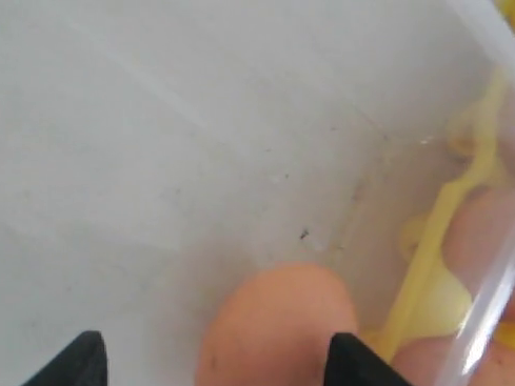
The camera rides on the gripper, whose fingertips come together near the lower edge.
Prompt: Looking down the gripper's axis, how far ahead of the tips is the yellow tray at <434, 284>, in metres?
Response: 0.036 m in the pointing direction.

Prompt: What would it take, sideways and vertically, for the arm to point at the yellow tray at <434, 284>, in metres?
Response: Shift it 0.063 m to the right and 0.004 m up.

